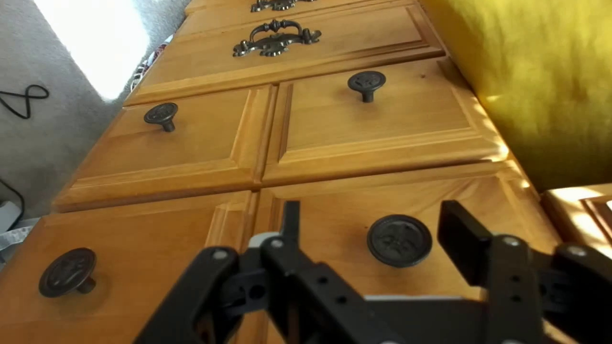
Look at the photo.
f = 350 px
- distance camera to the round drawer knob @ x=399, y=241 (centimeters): 18.0
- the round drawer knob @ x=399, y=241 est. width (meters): 0.032
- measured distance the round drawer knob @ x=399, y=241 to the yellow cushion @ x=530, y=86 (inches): 7.2
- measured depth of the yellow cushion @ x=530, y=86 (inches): 10.5
